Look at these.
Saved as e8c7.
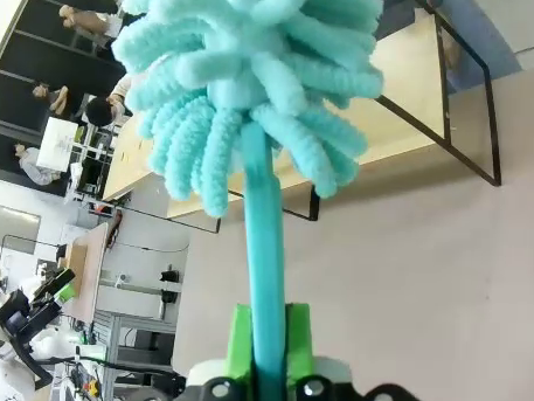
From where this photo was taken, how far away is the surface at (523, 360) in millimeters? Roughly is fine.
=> 442
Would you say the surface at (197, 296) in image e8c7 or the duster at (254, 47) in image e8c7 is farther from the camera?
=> surface at (197, 296) in image e8c7
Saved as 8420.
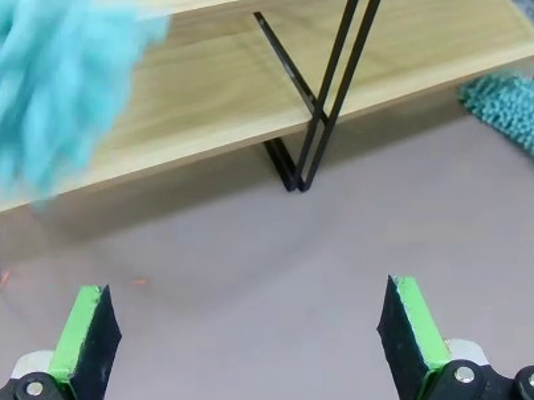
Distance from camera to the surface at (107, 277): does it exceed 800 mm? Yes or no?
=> no
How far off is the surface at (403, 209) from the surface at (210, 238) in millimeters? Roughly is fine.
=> 262
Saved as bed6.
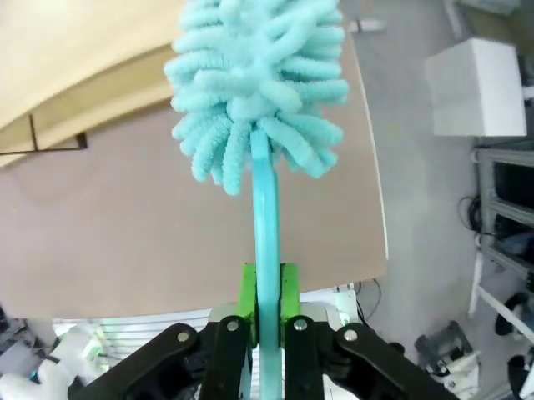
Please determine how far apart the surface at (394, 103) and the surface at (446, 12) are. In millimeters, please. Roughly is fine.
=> 691
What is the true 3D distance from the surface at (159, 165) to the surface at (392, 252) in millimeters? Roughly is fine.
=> 1341
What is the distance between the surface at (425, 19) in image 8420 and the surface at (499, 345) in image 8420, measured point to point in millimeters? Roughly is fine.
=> 442
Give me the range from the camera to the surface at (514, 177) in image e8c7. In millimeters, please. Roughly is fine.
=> 523
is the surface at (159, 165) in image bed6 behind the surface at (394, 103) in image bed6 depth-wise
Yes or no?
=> no
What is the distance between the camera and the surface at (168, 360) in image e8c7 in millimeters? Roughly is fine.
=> 2506
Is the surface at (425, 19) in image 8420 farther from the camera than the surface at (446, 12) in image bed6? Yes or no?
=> no
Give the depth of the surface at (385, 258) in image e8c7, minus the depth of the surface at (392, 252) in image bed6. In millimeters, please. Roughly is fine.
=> -837
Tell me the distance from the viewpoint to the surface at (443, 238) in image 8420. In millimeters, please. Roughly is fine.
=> 629
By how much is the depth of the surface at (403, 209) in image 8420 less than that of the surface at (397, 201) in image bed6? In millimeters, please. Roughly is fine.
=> 821
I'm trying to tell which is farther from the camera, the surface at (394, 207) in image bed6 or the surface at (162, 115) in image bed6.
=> surface at (394, 207) in image bed6
